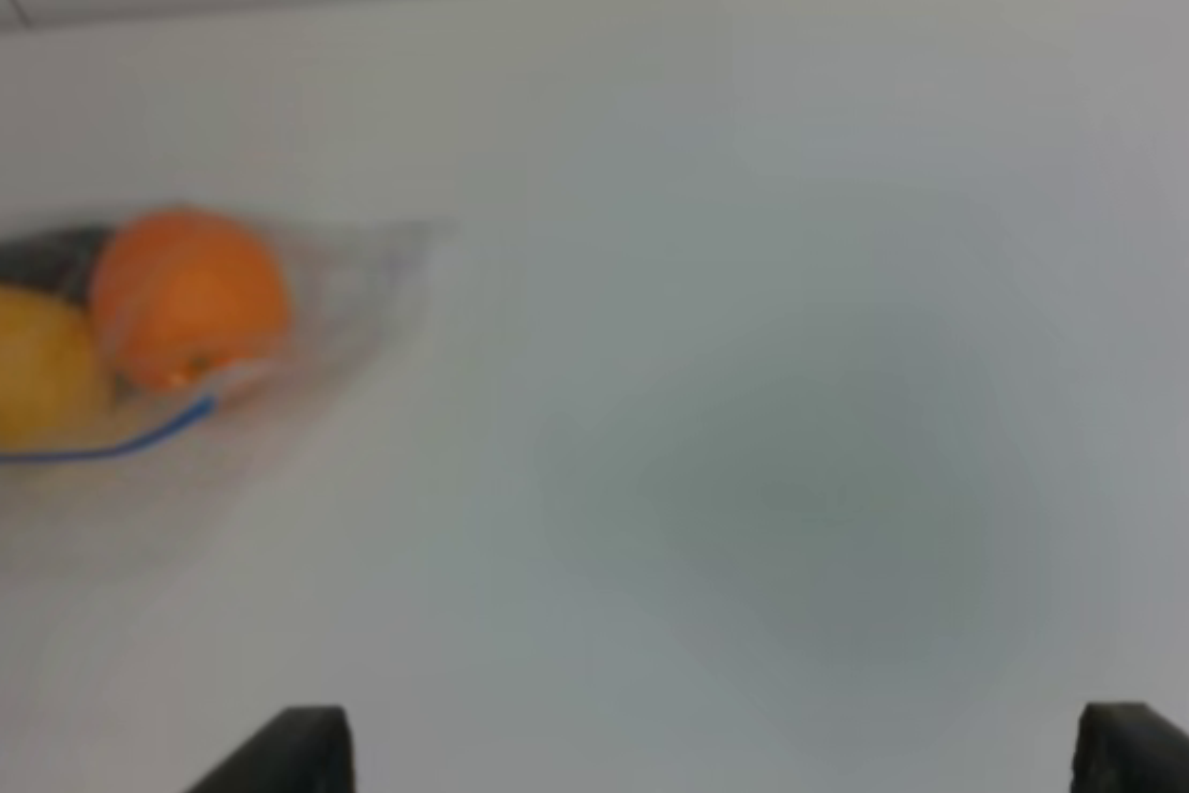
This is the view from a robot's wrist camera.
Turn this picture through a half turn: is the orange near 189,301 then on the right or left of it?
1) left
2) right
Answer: 2
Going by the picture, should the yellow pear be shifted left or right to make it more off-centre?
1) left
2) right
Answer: 1
